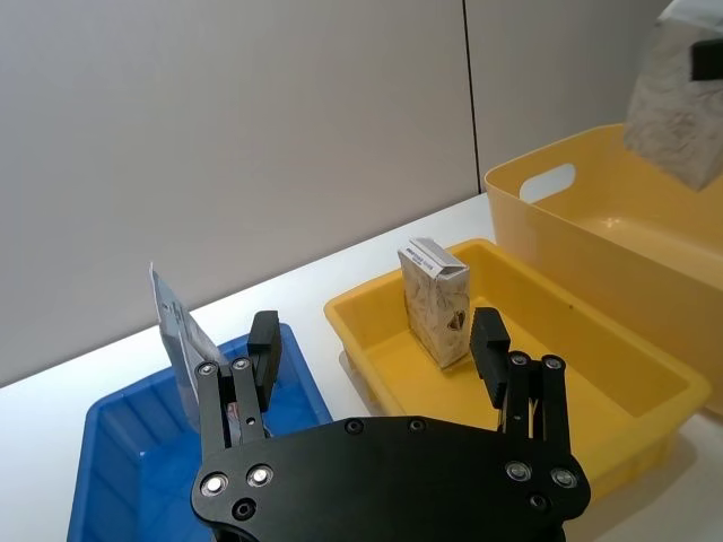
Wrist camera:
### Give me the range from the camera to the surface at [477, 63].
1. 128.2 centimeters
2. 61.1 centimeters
2

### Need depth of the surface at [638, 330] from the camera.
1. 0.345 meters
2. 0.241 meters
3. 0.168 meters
1

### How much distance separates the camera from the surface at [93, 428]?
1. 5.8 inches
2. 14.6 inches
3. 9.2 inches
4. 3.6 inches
2

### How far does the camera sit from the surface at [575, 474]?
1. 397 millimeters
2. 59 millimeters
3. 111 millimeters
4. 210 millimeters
3

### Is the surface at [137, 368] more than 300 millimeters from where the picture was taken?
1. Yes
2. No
1

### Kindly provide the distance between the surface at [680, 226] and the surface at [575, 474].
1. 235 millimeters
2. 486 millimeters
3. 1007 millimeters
2

